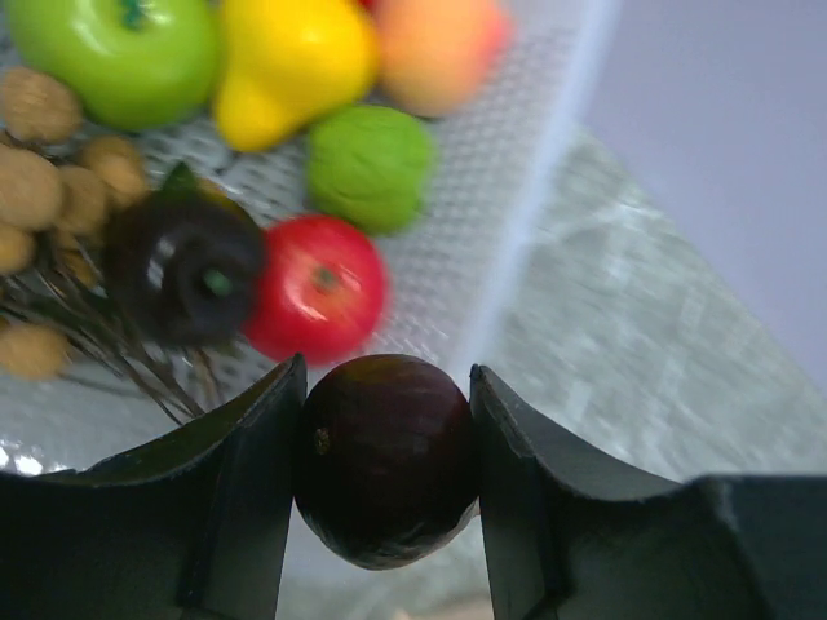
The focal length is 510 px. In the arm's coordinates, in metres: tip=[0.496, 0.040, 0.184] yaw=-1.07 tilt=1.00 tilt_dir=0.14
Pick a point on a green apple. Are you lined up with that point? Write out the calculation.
Green apple: pixel (122, 45)
Spot straight below the gripper: (391, 373)
Error right in the picture ≈ -0.075 m
Error up in the picture ≈ 0.122 m
Picture right, in the arm's axes = (cos(yaw), sin(yaw)) = (cos(-1.07), sin(-1.07)) = (0.480, -0.877)
Picture up, in the arm's axes = (-sin(yaw), cos(yaw)) = (0.877, 0.480)
Move = error right · picture right + error up · picture up = -0.075 · (0.480, -0.877) + 0.122 · (0.877, 0.480) = (0.071, 0.124) m
Target = tip + move = (0.496, 0.040) + (0.071, 0.124) = (0.567, 0.164) m
Length of the move = √(0.071² + 0.124²) = 0.143 m
Lined up (within 0.02 m)? 0.143 ≥ 0.02, so no
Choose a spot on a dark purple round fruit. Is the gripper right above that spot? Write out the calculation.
Dark purple round fruit: pixel (384, 478)
Spot straight below the gripper: (391, 373)
Error right in the picture ≈ -0.017 m
Error up in the picture ≈ -0.019 m
Picture right, in the arm's axes = (cos(yaw), sin(yaw)) = (cos(-1.07), sin(-1.07)) = (0.480, -0.877)
Picture up, in the arm's axes = (-sin(yaw), cos(yaw)) = (0.877, 0.480)
Move = error right · picture right + error up · picture up = -0.017 · (0.480, -0.877) + (-0.019) · (0.877, 0.480) = (-0.025, 0.006) m
Target = tip + move = (0.496, 0.040) + (-0.025, 0.006) = (0.471, 0.046) m
Length of the move = √((-0.025)² + 0.006²) = 0.026 m
Lined up (within 0.02 m)? 0.026 ≥ 0.02, so no
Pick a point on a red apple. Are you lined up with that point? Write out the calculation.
Red apple: pixel (315, 288)
Spot straight below the gripper: (391, 373)
Error right in the picture ≈ 0.003 m
Error up in the picture ≈ 0.030 m
Picture right, in the arm's axes = (cos(yaw), sin(yaw)) = (cos(-1.07), sin(-1.07)) = (0.480, -0.877)
Picture up, in the arm's axes = (-sin(yaw), cos(yaw)) = (0.877, 0.480)
Move = error right · picture right + error up · picture up = 0.003 · (0.480, -0.877) + 0.030 · (0.877, 0.480) = (0.028, 0.012) m
Target = tip + move = (0.496, 0.040) + (0.028, 0.012) = (0.524, 0.052) m
Length of the move = √(0.028² + 0.012²) = 0.030 m
Lined up (within 0.02 m)? 0.030 ≥ 0.02, so no
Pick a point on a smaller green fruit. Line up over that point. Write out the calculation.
Smaller green fruit: pixel (371, 165)
Spot straight below the gripper: (391, 373)
Error right in the picture ≈ 0.032 m (as if seen from straight overhead; perspective puts the point's pixel left of the landing spot)
Error up in the picture ≈ 0.092 m
Picture right, in the arm's axes = (cos(yaw), sin(yaw)) = (cos(-1.07), sin(-1.07)) = (0.480, -0.877)
Picture up, in the arm's axes = (-sin(yaw), cos(yaw)) = (0.877, 0.480)
Move = error right · picture right + error up · picture up = 0.032 · (0.480, -0.877) + 0.092 · (0.877, 0.480) = (0.096, 0.016) m
Target = tip + move = (0.496, 0.040) + (0.096, 0.016) = (0.592, 0.056) m
Length of the move = √(0.096² + 0.016²) = 0.097 m
Lined up to begin with (within 0.02 m)? 0.097 ≥ 0.02, so no
